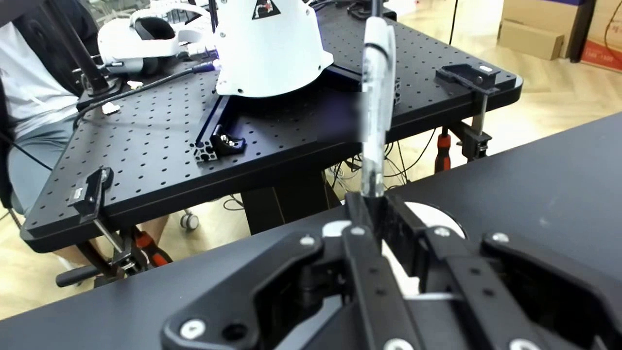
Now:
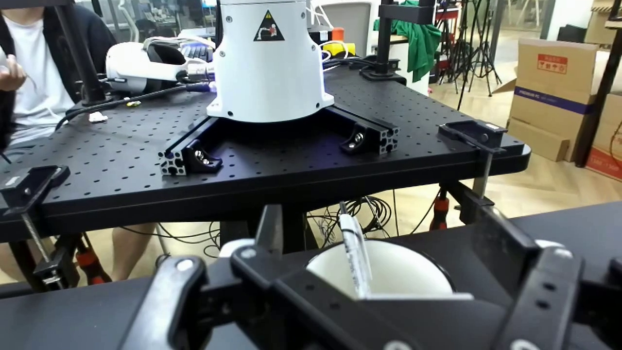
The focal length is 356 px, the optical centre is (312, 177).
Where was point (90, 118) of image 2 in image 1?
[104, 110]
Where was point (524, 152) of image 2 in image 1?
[516, 85]
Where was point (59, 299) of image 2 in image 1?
[142, 282]
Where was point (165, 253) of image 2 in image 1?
[187, 212]
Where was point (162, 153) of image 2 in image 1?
[192, 144]
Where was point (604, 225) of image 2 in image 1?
[590, 144]
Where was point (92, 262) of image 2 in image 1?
[149, 243]
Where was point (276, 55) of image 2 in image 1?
[275, 30]
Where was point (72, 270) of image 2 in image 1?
[140, 255]
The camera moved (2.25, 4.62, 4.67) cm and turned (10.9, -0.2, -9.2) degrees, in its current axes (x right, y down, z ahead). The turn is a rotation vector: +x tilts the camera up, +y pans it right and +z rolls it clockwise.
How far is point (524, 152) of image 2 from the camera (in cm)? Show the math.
Match in image 1: (516, 85)
Lens distortion: small
Corrected for the turn = (516, 85) rotated by (-10.9, 0.2, 9.2) degrees = (520, 187)
Parallax in y = 187 − 152 = 35 px
Pixels from centre = 187 − 177 = 10 px
Depth = (focal length × move down − pixels from centre × move ahead) / parallax = (356 × 4.62 − 10 × 4.67) / 35 = (1644.72 − 46.7) / 35 = 1598.02 / 35 = 45.7 cm
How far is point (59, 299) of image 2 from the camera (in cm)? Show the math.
Match in image 1: (142, 282)
Lens distortion: small
Corrected for the turn = (142, 282) rotated by (-10.9, 0.2, 9.2) degrees = (110, 329)
Parallax in x = 110 − 59 = 51 px
Pixels from centre = 110 − 312 = -202 px
Depth = (focal length × move right − pixels from centre × move ahead) / parallax = (356 × 2.25 − (-202) × 4.67) / 51 = (801 − (-943.34)) / 51 = 1744.34 / 51 = 34.2 cm
